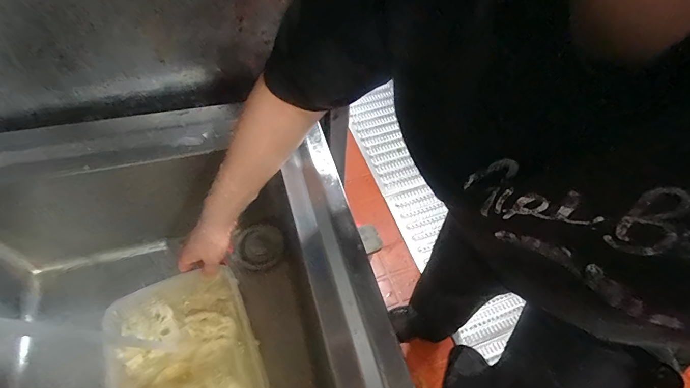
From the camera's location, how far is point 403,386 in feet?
1.094

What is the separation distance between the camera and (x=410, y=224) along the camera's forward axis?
50.66 inches

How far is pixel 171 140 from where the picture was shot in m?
0.467

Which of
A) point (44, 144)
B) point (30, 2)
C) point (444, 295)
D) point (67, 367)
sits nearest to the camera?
point (30, 2)

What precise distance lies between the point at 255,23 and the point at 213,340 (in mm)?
416

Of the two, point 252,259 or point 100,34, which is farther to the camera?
point 252,259

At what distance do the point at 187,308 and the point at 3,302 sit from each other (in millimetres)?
270

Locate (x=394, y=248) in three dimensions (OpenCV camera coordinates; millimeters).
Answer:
(171, 191, 1246)

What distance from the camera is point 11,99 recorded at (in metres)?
0.418

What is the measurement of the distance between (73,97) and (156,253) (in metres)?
0.272

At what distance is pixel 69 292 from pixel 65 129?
25.5 cm

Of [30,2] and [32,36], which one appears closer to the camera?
[30,2]

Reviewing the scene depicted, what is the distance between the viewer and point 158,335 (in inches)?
18.78

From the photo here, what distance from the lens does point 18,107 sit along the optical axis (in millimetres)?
426

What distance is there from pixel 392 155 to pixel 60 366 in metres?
1.161

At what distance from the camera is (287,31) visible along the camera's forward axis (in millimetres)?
306

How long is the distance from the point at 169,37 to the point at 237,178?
19.0 cm

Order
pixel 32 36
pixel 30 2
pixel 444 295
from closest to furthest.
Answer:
pixel 30 2 < pixel 32 36 < pixel 444 295

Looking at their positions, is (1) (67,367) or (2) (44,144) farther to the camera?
(1) (67,367)

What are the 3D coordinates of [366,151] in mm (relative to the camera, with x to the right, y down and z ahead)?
(85, -170, 1435)

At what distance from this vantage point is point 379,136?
145.5 centimetres

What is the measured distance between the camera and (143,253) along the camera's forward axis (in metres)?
0.596

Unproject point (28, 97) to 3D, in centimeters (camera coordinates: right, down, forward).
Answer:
(-37.5, -11.5, 42.3)
